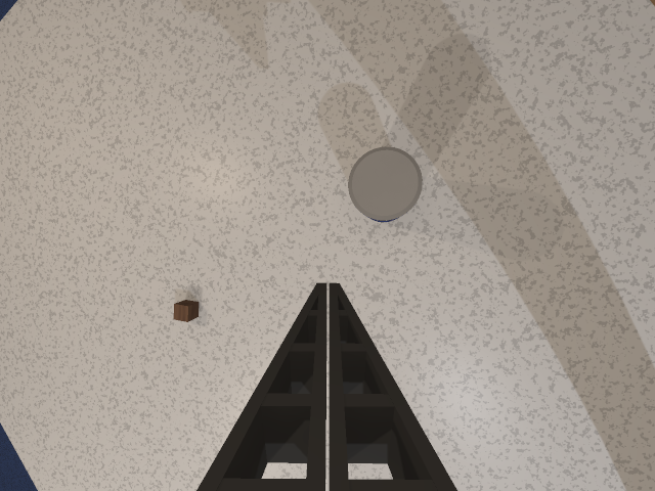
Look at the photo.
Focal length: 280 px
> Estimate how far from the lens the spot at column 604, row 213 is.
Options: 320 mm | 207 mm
320 mm
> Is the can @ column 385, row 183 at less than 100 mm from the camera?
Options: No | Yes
No
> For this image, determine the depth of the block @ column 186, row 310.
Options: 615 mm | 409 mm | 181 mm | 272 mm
409 mm
